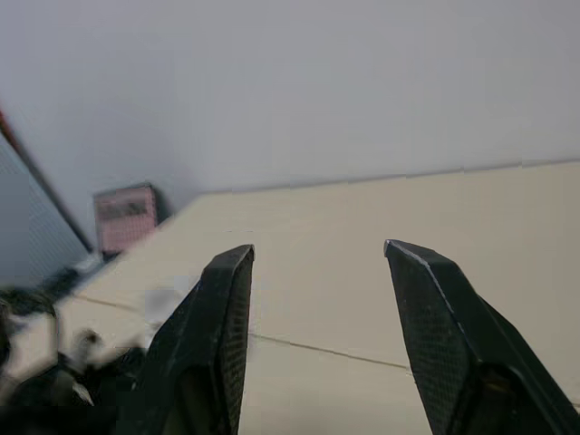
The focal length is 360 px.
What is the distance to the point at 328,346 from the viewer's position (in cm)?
36.5

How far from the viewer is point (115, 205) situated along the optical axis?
107.5 centimetres

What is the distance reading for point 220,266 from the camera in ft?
0.26

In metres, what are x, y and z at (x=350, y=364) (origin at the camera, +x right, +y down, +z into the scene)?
(0.055, 0.137, 0.331)

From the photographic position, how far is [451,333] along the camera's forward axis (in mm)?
63

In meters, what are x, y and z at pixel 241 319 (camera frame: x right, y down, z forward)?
(-0.011, 0.022, 0.078)

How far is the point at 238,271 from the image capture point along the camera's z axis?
0.08 m

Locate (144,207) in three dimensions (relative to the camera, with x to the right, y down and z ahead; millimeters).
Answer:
(-417, -31, 1007)

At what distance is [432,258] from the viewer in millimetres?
77

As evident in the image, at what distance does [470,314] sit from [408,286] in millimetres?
22

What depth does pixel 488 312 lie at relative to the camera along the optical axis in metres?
0.06

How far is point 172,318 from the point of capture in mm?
67

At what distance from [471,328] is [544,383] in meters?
0.01

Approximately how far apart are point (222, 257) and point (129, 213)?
3.503ft

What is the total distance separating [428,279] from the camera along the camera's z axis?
0.240ft
